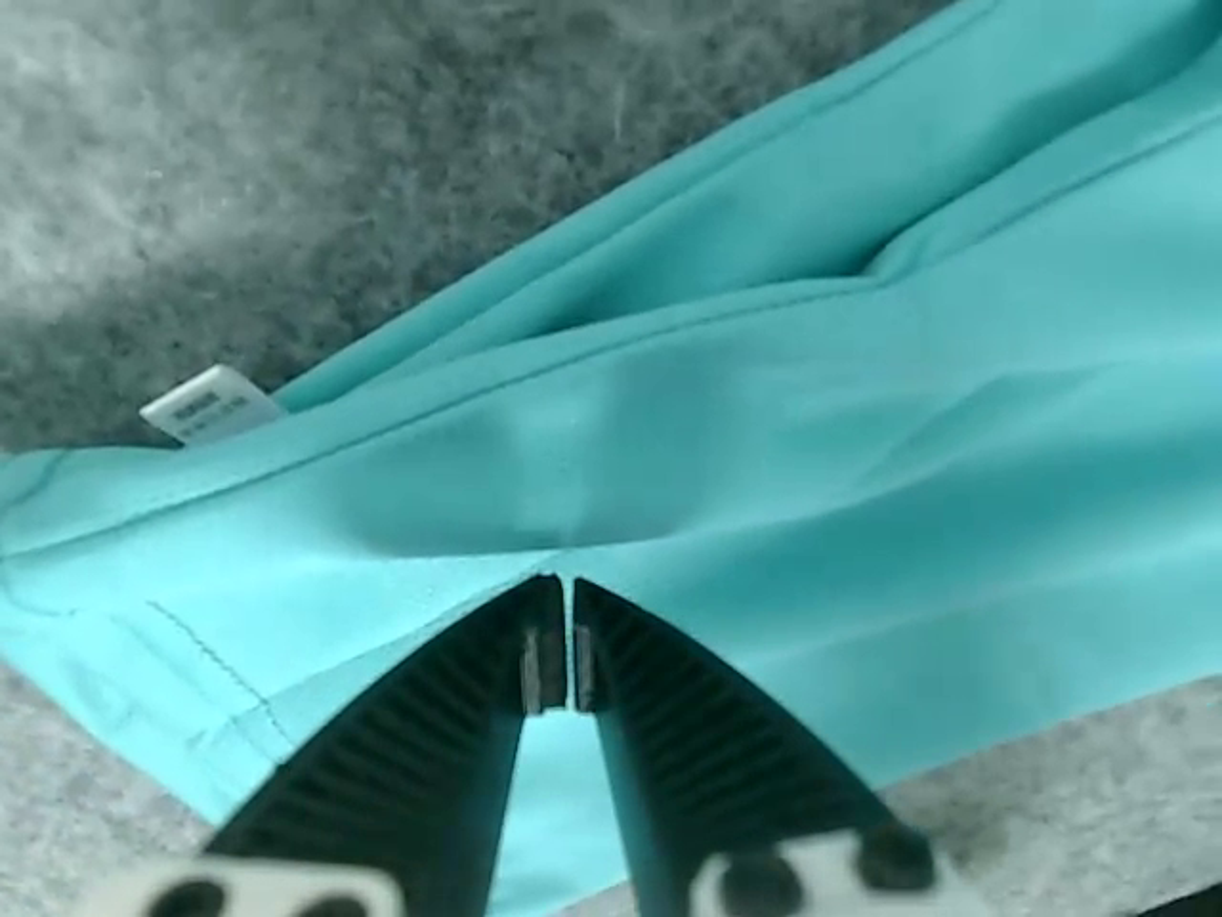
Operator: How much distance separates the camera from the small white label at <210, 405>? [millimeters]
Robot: 126 millimeters
